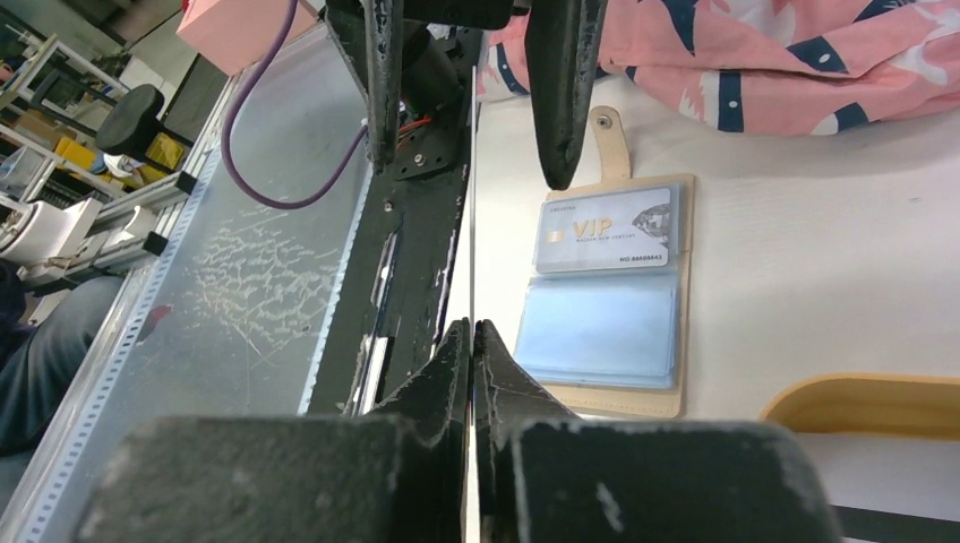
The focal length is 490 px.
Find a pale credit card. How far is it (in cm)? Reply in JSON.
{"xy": [605, 231], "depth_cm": 31.9}
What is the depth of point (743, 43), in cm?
25.8
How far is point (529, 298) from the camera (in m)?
0.332
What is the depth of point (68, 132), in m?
3.453
